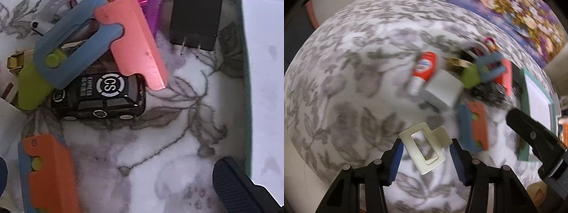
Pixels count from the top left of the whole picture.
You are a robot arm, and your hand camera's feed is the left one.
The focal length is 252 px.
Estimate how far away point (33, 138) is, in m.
0.174
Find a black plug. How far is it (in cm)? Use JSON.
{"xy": [195, 20], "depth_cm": 18.2}
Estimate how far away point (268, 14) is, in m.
0.196
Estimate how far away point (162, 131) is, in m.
0.179
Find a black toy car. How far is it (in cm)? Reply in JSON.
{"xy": [99, 96], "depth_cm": 17.1}
